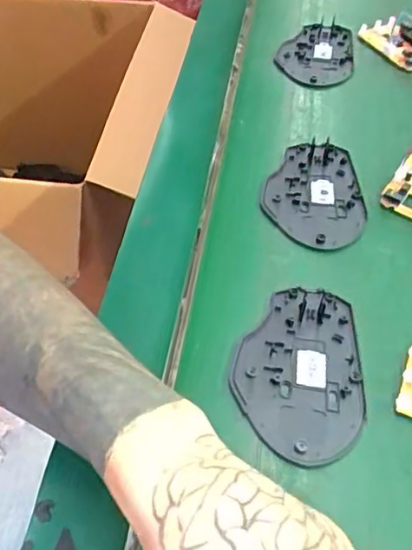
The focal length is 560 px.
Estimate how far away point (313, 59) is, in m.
0.56
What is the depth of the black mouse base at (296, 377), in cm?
33.0
